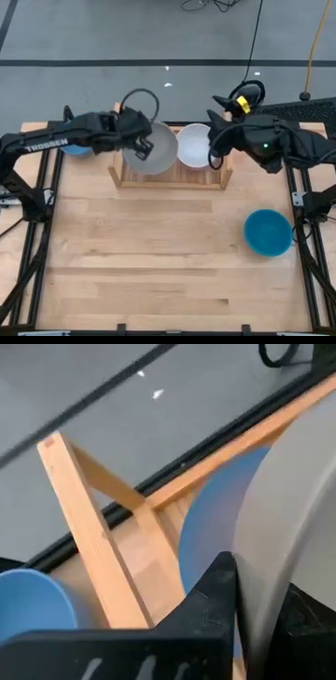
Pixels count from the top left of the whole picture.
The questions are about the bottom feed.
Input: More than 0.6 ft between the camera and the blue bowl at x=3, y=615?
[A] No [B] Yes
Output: [B] Yes
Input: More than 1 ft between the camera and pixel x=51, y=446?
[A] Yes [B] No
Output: [B] No
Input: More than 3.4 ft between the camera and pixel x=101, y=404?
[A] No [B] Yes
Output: [B] Yes
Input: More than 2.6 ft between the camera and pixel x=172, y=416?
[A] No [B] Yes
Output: [B] Yes
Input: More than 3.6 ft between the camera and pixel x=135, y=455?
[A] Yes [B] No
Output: [A] Yes
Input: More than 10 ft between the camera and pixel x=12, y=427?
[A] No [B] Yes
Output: [A] No
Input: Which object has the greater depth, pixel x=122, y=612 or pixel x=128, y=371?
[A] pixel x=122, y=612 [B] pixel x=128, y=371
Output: [B] pixel x=128, y=371
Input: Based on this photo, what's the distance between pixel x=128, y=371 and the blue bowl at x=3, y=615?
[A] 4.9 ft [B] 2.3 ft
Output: [A] 4.9 ft
